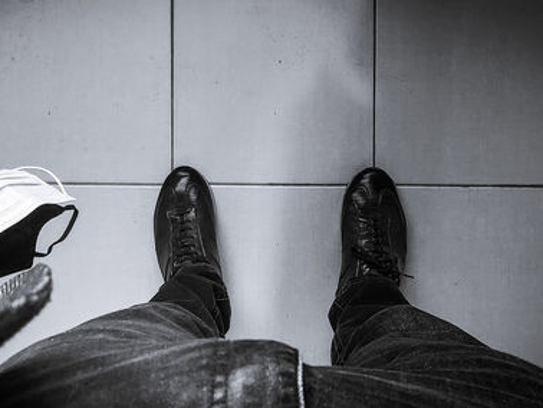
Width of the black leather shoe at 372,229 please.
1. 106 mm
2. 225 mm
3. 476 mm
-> 1
